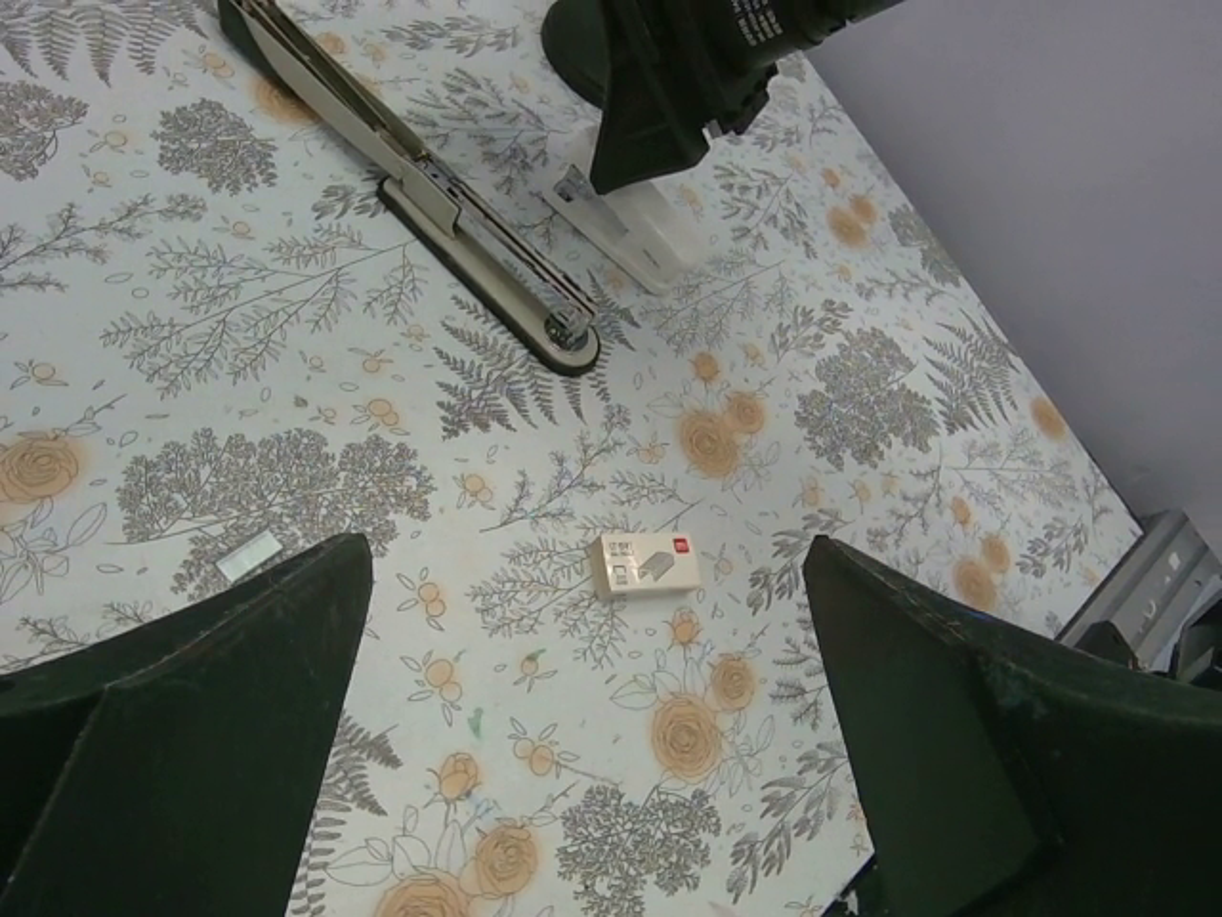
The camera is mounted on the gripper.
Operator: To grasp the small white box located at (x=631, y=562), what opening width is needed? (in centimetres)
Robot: Roughly 3.1 cm
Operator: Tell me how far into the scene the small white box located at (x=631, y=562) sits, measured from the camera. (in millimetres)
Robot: Roughly 380 mm
